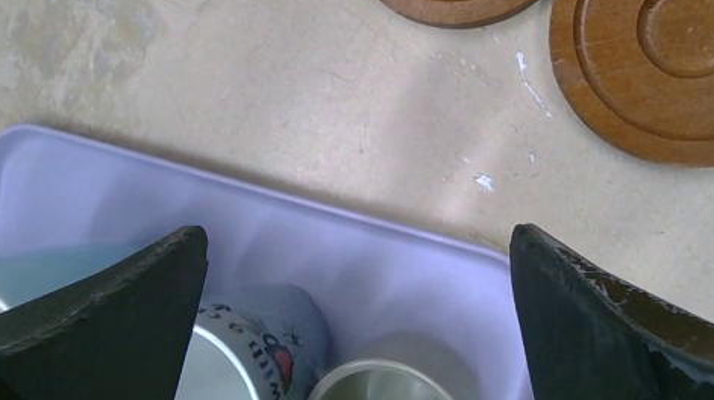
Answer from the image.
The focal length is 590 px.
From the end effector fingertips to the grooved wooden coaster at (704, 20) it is 171 millimetres.
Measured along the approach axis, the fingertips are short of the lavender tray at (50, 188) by 113 millimetres.
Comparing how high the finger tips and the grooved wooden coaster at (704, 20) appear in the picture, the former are lower.
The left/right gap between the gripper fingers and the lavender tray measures 173 millimetres left.
